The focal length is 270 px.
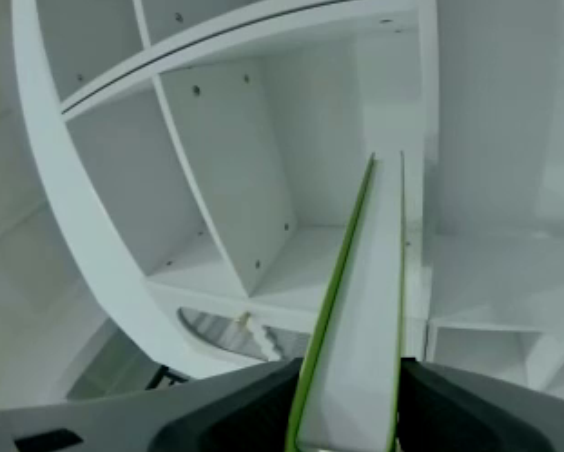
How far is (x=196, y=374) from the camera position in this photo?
83.72 inches

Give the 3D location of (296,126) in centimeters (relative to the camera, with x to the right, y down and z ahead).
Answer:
(2.3, -19.5, 52.0)

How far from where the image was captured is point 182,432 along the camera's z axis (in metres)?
0.054

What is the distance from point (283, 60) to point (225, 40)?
241mm

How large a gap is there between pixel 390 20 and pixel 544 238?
0.497 m

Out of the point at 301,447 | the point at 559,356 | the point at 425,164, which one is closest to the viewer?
the point at 301,447

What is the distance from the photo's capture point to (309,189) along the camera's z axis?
593 millimetres

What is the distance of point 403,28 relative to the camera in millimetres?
280

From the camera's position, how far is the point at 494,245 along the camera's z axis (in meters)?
0.414

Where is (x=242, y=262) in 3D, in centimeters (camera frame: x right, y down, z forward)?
(-7.0, 6.3, 48.8)

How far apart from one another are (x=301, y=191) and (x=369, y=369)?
1.740 ft

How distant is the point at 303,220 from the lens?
0.647m

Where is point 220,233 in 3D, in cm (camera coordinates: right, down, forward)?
(-9.7, 1.1, 44.0)

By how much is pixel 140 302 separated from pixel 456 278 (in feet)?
5.377

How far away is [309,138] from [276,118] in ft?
0.253

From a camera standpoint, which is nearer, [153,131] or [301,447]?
[301,447]

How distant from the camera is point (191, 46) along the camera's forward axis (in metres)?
0.273

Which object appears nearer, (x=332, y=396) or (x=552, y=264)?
(x=332, y=396)

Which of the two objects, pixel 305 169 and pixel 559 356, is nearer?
pixel 559 356

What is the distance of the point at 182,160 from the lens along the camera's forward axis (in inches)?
14.82

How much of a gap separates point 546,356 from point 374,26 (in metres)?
0.617

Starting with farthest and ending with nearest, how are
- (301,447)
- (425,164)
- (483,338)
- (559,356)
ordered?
(483,338), (559,356), (425,164), (301,447)

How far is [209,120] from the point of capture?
0.398 meters
